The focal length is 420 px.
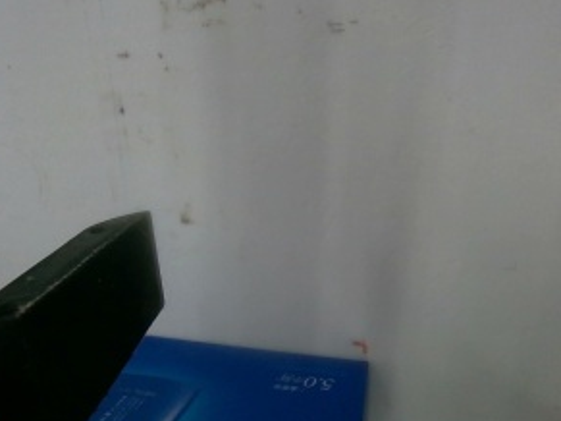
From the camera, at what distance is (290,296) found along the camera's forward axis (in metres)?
0.26

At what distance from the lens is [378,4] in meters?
0.21

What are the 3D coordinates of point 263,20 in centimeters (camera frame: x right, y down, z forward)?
(-0.9, -10.3, 22.8)

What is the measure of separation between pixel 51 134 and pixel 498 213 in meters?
0.28

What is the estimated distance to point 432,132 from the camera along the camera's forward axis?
21.8 cm

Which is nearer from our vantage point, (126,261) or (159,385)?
(126,261)

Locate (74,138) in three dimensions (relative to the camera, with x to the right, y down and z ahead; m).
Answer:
(-0.129, -0.045, 0.275)

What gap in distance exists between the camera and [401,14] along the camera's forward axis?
20.9 cm

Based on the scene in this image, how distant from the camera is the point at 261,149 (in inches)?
9.64

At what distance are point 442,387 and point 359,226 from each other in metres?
0.12

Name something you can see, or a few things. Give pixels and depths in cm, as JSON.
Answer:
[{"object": "blue box", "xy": [241, 402], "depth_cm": 22.4}]

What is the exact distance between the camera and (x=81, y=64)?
0.26m

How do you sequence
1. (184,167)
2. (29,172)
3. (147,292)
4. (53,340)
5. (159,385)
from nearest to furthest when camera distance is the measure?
1. (53,340)
2. (147,292)
3. (159,385)
4. (184,167)
5. (29,172)

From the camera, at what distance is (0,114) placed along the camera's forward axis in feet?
0.93

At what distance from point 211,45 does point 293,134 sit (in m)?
0.07

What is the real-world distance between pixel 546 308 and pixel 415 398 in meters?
0.10

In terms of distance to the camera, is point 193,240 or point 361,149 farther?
point 193,240

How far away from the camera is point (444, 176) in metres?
0.22
